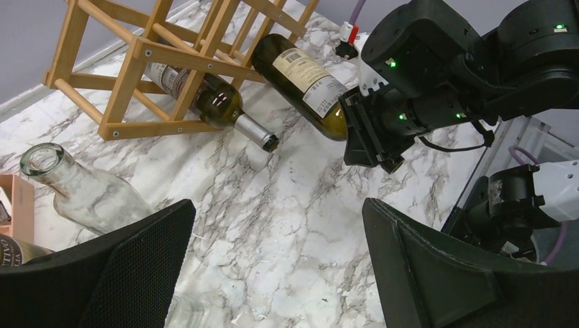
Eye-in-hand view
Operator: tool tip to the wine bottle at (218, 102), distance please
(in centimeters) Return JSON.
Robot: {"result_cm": 32.2}
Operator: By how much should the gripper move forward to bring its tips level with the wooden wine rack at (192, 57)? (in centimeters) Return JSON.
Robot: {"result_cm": 25.5}
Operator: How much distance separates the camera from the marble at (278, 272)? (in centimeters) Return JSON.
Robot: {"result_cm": 44.3}
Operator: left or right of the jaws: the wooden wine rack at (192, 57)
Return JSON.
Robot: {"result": "left"}
